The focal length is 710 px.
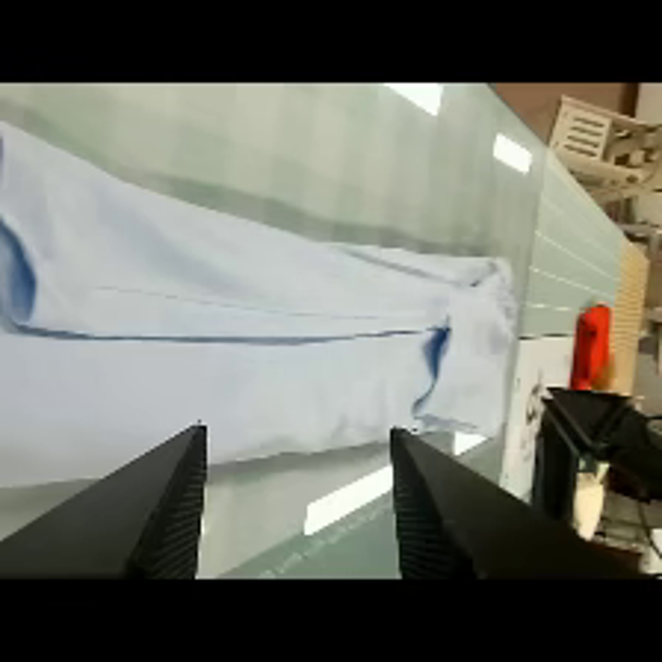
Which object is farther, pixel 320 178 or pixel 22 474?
pixel 320 178

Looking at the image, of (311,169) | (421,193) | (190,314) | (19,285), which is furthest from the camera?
(421,193)

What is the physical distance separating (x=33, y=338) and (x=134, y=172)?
82 mm

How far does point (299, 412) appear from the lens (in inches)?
17.63

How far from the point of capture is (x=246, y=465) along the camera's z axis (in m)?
0.407

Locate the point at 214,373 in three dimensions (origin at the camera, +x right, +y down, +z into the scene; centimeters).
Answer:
(-4.9, 1.6, 36.7)

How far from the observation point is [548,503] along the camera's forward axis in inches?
47.36

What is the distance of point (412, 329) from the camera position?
0.596m

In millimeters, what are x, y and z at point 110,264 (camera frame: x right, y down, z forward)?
(-81, -32, 292)

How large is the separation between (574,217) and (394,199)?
2.439 ft

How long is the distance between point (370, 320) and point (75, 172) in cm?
29.1

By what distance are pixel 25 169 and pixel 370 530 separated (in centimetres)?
42.8

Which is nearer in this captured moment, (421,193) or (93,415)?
(93,415)

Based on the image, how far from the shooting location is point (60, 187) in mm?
265

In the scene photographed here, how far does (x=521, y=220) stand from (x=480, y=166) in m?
0.195

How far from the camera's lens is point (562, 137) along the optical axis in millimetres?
4468

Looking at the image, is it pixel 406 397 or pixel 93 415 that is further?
pixel 406 397

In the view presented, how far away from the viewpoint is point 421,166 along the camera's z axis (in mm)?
565

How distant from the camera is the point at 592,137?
14.422 ft

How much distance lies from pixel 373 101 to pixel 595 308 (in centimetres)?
114.1

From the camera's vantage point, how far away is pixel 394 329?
563 mm

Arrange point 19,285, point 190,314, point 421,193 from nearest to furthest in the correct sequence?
point 19,285 < point 190,314 < point 421,193

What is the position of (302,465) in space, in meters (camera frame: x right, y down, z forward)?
(-0.004, 0.081, 0.467)
